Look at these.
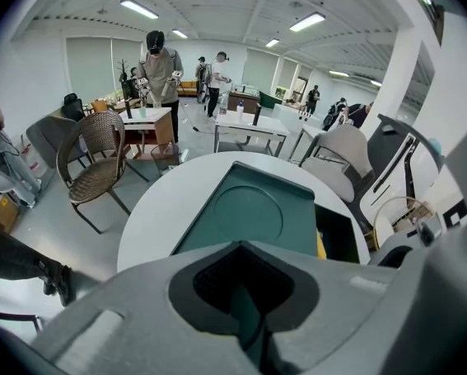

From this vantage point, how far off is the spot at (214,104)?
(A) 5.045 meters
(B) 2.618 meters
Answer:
B
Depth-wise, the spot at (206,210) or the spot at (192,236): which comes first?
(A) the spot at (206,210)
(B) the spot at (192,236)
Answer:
B
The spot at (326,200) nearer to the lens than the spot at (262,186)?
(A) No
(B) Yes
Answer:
A
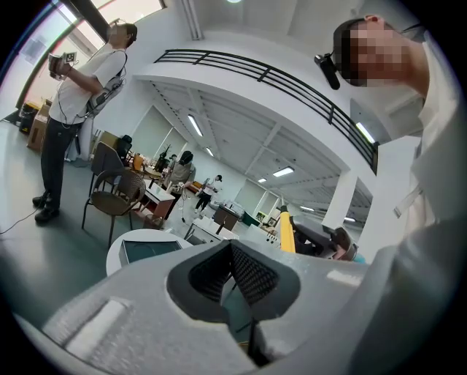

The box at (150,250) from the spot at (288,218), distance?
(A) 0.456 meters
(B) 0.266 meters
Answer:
A
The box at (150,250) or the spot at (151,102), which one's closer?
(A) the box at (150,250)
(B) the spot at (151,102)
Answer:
A
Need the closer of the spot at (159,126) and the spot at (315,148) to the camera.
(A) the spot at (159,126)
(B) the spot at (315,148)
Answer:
B
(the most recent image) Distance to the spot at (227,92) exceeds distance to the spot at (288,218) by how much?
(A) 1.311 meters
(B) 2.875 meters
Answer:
A
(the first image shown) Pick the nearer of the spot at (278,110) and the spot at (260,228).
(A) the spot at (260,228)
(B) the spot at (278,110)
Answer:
A
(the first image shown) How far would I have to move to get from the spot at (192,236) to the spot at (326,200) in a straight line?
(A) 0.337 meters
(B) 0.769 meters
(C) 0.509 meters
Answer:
A
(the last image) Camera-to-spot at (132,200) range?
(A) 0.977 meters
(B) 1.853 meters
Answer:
A
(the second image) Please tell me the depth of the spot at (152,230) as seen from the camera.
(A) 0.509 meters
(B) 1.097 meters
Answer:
A
